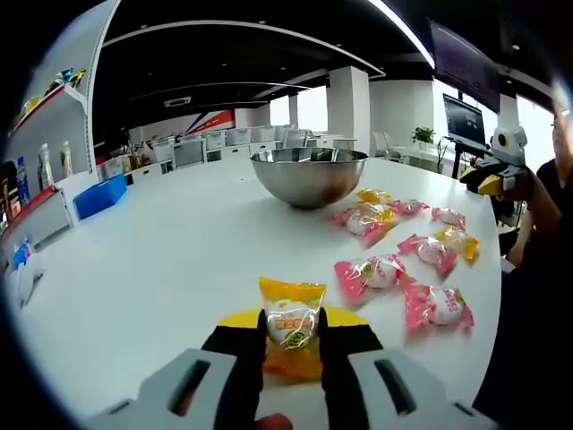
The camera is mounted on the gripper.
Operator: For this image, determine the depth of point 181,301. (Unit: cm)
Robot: 14.1cm
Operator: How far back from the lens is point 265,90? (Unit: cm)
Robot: 520.9cm
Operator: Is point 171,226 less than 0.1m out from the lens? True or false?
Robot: false
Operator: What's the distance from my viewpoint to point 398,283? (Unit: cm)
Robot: 14.4cm
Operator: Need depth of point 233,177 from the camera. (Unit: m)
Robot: 0.553m
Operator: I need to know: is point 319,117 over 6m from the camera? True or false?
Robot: false
